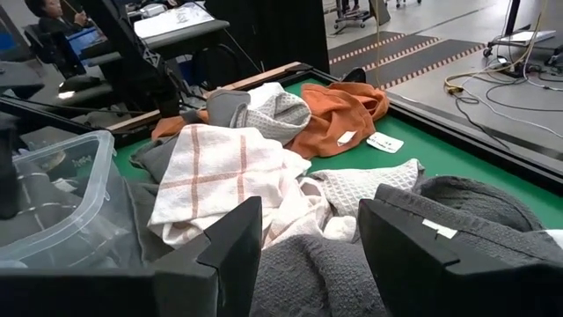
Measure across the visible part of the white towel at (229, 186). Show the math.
Actual size ≈ 17.8 cm
Edges: (160, 186), (318, 186)
Size in pixels = 318 - 160 = 158 px
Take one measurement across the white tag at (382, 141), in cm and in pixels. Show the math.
Actual size ≈ 5.0 cm
Edges: (369, 137), (399, 148)
Size in pixels = √((399 - 369)² + (148 - 137)²) = 32 px
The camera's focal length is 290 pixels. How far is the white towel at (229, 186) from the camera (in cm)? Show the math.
Distance from the camera = focal length × actual size / size in pixels = 290 × 17.8 / 158 = 32.7 cm
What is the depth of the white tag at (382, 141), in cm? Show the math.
Distance from the camera = focal length × actual size / size in pixels = 290 × 5.0 / 32 = 45.3 cm
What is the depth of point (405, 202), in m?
0.236
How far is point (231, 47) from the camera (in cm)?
130.1
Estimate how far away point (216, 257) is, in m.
0.061
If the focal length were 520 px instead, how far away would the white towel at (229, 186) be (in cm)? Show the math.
Distance from the camera = focal length × actual size / size in pixels = 520 × 17.8 / 158 = 58.6 cm
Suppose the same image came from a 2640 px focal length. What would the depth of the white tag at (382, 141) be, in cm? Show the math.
Distance from the camera = focal length × actual size / size in pixels = 2640 × 5.0 / 32 = 412.5 cm
